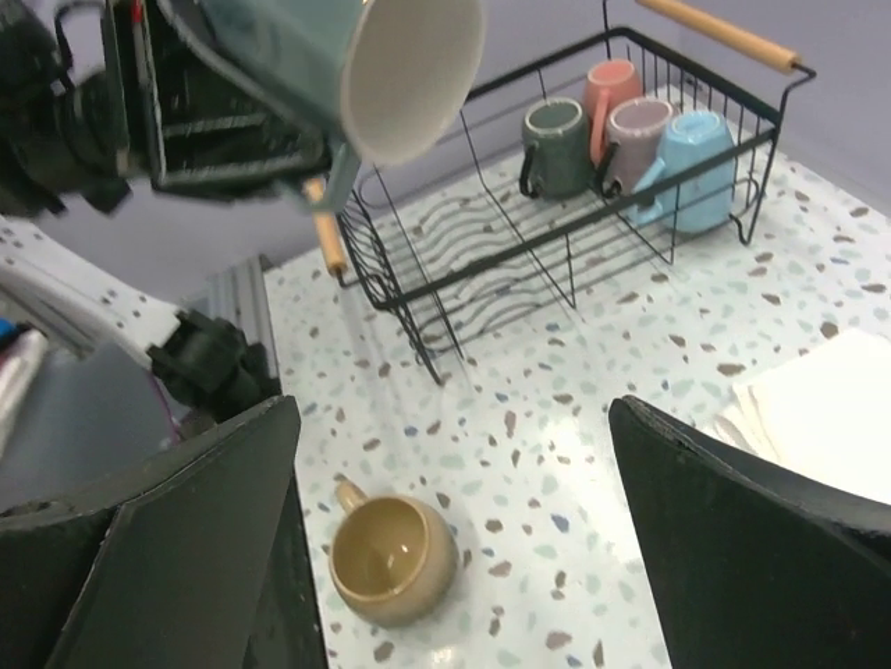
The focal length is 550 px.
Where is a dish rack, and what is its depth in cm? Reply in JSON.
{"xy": [455, 254], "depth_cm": 74.3}
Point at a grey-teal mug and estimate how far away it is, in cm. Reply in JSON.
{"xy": [558, 170], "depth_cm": 69.8}
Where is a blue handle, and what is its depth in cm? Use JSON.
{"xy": [642, 216], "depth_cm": 62.6}
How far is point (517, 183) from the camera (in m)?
0.803
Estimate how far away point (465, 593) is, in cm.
47.2
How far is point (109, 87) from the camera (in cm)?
25.2
